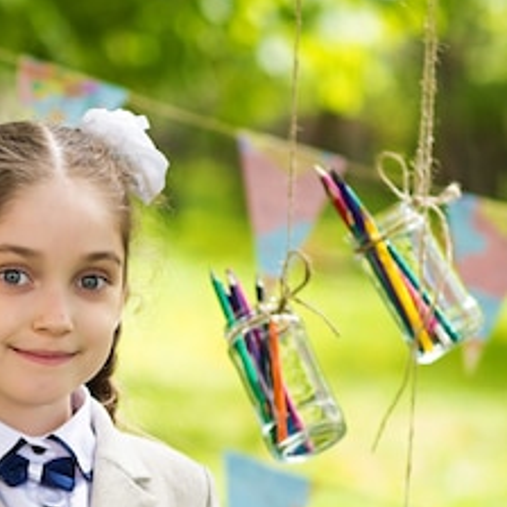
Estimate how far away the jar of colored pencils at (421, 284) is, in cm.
391.4
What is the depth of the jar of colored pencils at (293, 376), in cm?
383.3
